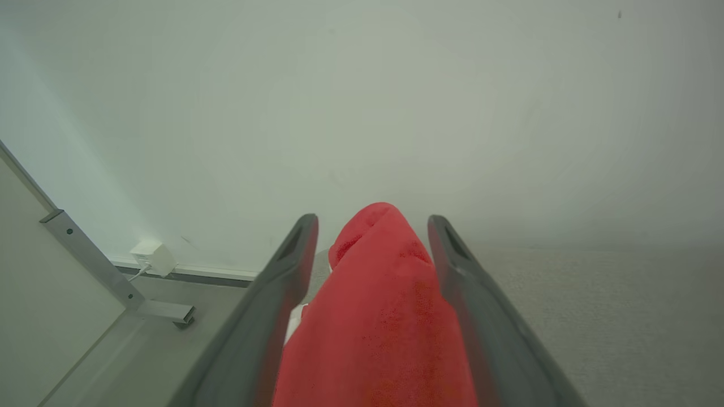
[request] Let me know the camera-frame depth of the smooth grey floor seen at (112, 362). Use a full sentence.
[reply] The smooth grey floor seen at (112, 362) has a depth from the camera of 0.664 meters.
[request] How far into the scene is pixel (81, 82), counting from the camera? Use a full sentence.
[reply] In this image, the depth of pixel (81, 82) is roughly 0.506 meters.
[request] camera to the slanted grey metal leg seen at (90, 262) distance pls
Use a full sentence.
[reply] In camera coordinates, the slanted grey metal leg seen at (90, 262) has a depth of 0.602 meters.
